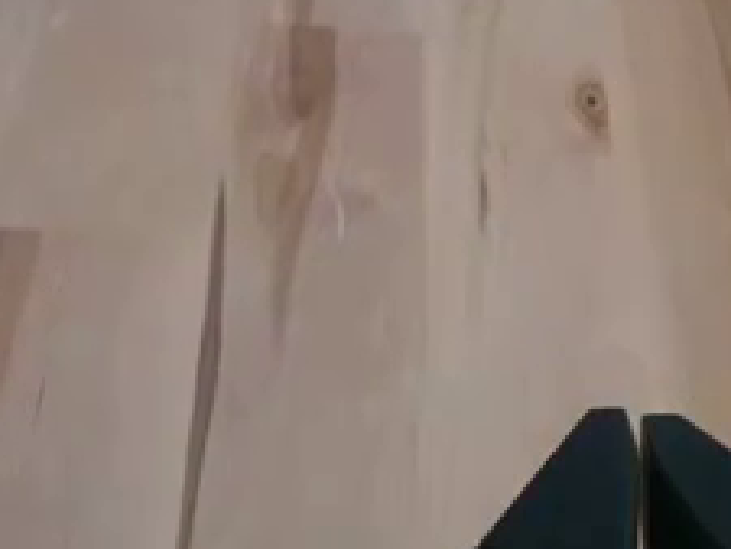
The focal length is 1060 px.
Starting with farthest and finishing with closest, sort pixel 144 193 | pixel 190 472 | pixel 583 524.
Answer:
pixel 144 193 → pixel 190 472 → pixel 583 524

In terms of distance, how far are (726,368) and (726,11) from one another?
0.114 metres

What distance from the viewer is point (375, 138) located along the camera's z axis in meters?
0.242

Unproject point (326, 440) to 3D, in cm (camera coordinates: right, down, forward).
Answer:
(-0.6, 3.0, 19.7)

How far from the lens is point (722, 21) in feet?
0.887

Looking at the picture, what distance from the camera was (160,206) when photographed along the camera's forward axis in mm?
228

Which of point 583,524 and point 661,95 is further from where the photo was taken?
point 661,95

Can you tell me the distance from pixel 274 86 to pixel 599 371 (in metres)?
0.101

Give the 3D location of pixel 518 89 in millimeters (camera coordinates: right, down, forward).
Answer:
(37, -45, 252)

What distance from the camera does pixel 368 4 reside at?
26.7cm

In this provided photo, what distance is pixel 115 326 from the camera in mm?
211

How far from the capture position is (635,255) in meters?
0.224

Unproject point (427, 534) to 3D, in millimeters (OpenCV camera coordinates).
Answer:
(11, 46, 187)

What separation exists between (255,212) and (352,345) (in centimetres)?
3.8

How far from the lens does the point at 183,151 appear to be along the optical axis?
0.237m

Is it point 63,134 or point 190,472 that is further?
point 63,134

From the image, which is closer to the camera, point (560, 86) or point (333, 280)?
point (333, 280)

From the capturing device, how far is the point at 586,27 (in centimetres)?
26.6

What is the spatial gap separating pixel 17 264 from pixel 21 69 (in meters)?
0.053

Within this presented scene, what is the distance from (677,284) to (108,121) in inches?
5.02

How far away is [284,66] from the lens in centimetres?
25.3

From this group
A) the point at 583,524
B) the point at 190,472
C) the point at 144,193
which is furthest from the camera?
the point at 144,193

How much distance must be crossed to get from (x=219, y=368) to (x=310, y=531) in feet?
0.121
